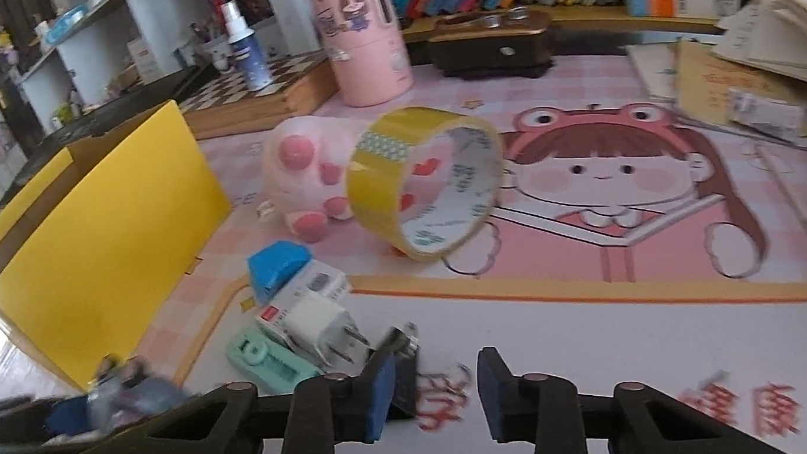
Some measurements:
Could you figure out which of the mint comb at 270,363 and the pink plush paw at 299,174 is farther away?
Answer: The pink plush paw.
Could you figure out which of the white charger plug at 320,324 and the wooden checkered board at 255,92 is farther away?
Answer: The wooden checkered board.
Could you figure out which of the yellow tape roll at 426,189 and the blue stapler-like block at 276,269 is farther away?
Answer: The yellow tape roll.
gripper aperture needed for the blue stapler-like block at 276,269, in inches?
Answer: ~1.5in.
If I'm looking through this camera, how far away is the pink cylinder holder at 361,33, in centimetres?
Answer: ~40.4cm.
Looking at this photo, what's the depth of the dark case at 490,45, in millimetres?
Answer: ~418mm.
